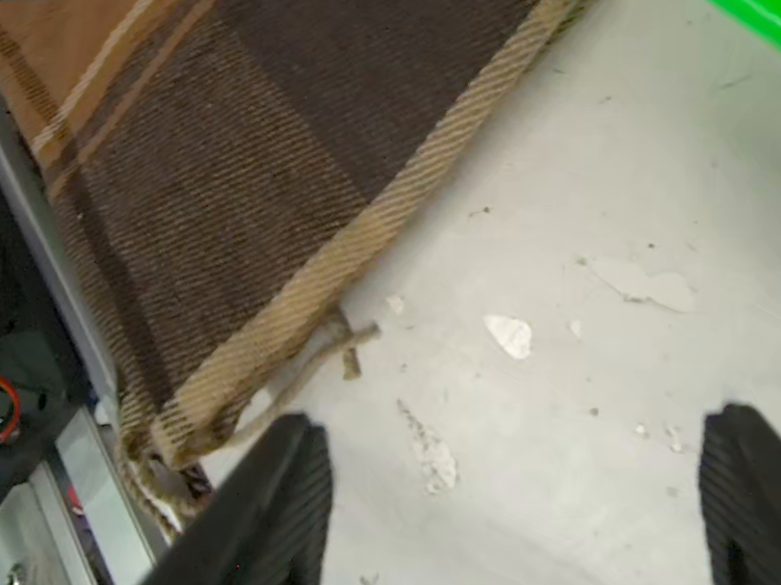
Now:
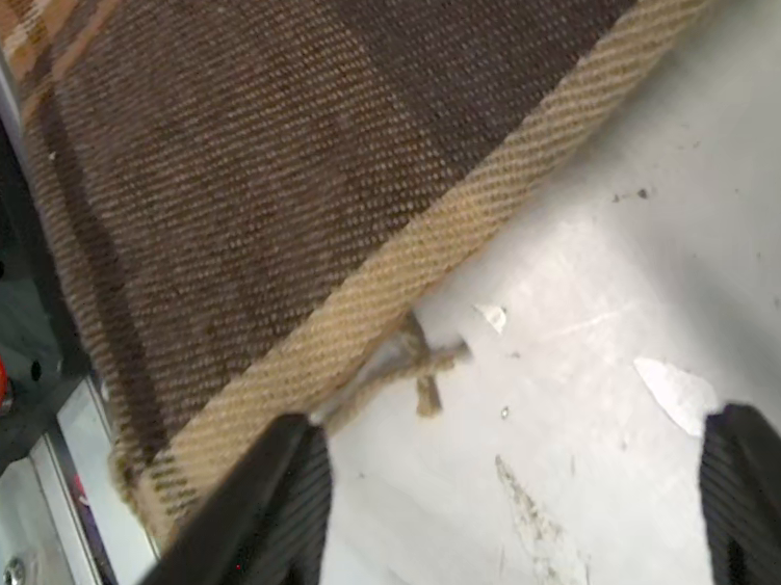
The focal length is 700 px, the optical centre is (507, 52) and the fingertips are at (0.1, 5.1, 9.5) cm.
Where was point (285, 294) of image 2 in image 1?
[254, 289]
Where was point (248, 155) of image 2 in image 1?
[227, 201]
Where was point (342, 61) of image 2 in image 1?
[293, 134]
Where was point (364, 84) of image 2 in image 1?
[307, 148]
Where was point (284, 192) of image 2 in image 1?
[253, 224]
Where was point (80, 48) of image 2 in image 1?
[101, 139]
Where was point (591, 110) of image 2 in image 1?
[446, 153]
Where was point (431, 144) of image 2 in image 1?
[350, 183]
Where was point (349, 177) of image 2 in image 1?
[297, 209]
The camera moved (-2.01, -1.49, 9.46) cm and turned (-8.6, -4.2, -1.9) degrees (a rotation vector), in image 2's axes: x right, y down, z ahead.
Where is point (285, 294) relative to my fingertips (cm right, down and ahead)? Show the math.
In image 1: (254, 289)
Lens distortion: small
Corrected for the turn = (254, 289) rotated by (8.6, 4.2, 1.9) degrees = (313, 166)
Shift in y = 166 - 294 = -128 px
Pixels from centre = 166 - 52 = 114 px
Depth = (focal length · move down - pixels from centre · move ahead) / shift = (700 · (-1.49) - 114 · 9.46) / (-128) = (-1043 - 1078.44) / (-128) = -2121.44 / (-128) = 16.6 cm
Right of the camera ≈ -5.3 cm
Down from the camera ≈ 5.4 cm
From the fingertips = (right, down, depth) - fingertips = (-5.3, 5.4, 16.6) - (0.1, 5.1, 9.5) = (-5.4, 0.3, 7.1) cm
Would the fingertips close on that exact spot? no
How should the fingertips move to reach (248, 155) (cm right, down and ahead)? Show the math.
In image 1: (227, 201)
Lens distortion: small, but non-square pixels can throw off triangulation
Depth by eye ≈ 17.0 cm
Right of the camera ≈ -6.3 cm
Down from the camera ≈ 2.3 cm
From the fingertips = (right, down, depth) - fingertips = (-6.3, 2.3, 17.0) - (0.1, 5.1, 9.5) = (-6.4, -2.8, 7.5) cm
Would the fingertips close on that exact spot? no
